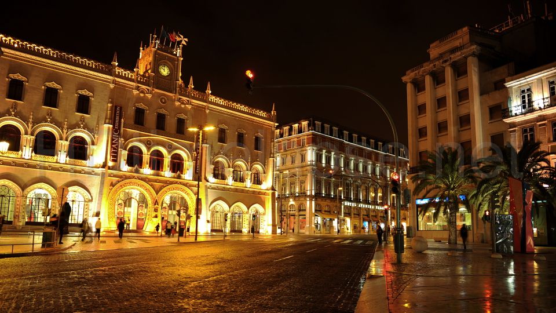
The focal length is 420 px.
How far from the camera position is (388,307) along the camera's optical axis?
7.25 m

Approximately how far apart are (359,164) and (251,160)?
114ft

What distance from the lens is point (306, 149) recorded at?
7088cm

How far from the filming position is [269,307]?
24.8 ft

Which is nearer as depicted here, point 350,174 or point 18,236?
point 18,236

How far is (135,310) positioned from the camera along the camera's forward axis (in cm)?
698

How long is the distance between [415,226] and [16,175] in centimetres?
3847

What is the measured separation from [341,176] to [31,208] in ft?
166

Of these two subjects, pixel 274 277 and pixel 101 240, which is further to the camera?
pixel 101 240

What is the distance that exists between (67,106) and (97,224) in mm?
14124

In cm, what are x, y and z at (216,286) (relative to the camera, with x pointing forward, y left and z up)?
(970, 144, -302)

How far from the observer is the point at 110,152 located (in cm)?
3831

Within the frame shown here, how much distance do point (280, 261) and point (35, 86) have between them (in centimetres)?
2992

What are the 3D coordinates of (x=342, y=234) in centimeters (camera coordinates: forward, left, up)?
(6694, -1038, -1252)

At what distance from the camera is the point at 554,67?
33812 mm

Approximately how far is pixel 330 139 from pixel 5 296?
2679 inches

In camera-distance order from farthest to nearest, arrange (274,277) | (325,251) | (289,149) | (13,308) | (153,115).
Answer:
(289,149), (153,115), (325,251), (274,277), (13,308)

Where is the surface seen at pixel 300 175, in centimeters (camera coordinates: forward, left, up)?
(7150, -383, -333)

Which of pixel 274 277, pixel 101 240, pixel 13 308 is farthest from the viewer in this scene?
pixel 101 240

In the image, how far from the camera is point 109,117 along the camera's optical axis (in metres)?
38.8

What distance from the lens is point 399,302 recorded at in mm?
7629

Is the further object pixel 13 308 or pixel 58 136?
pixel 58 136

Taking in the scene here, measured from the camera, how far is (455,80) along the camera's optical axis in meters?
42.8
